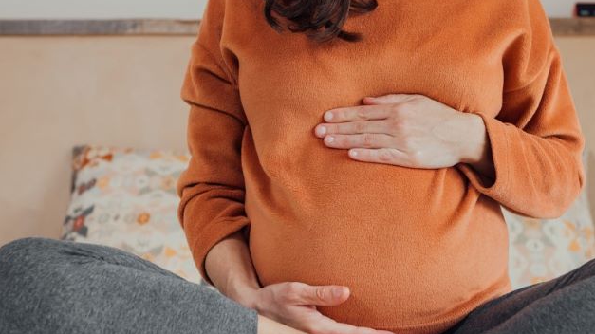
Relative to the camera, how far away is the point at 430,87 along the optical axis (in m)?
1.13

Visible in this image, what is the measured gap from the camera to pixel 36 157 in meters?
2.47

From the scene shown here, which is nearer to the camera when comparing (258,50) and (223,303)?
(223,303)

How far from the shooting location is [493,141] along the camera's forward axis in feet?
3.56

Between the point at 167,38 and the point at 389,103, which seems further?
the point at 167,38

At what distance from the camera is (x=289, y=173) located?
1.12m

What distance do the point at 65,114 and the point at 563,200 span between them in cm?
164

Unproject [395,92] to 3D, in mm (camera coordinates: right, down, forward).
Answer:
(124, -94, 1137)

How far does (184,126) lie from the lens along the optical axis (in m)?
2.47

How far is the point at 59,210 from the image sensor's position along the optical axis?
2.46 meters

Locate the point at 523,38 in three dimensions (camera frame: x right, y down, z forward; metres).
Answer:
(0.30, -0.17, 1.18)

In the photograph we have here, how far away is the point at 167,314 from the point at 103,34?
1.69 meters

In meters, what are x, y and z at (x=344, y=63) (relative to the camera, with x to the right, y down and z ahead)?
(0.06, -0.13, 1.14)

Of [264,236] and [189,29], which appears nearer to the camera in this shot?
[264,236]

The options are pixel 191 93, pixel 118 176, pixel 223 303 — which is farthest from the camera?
pixel 118 176

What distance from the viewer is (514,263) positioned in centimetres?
200

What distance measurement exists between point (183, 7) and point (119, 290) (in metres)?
1.73

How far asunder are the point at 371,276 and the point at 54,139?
1590 millimetres

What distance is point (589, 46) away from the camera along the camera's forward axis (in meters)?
2.40

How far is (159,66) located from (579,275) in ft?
5.43

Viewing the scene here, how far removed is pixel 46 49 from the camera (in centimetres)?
248

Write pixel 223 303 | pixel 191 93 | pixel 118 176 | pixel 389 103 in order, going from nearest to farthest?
pixel 223 303, pixel 389 103, pixel 191 93, pixel 118 176

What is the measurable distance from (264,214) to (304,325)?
169 millimetres
